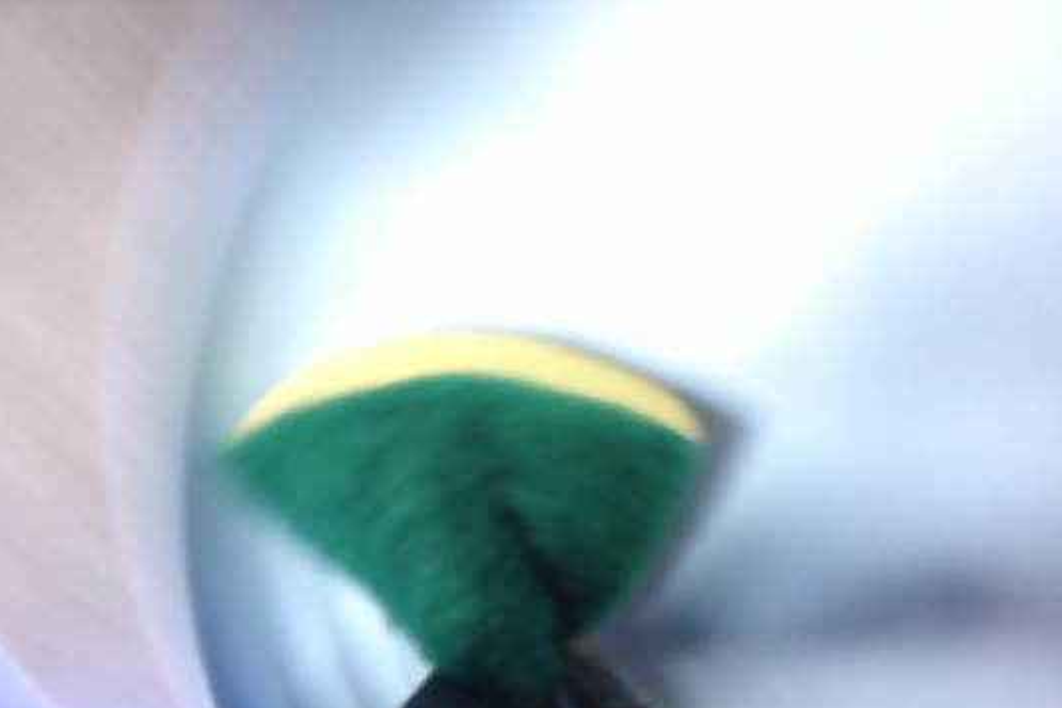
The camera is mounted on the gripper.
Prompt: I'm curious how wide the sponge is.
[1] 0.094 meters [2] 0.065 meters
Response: [2] 0.065 meters

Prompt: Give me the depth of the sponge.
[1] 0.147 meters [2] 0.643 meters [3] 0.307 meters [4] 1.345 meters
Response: [1] 0.147 meters

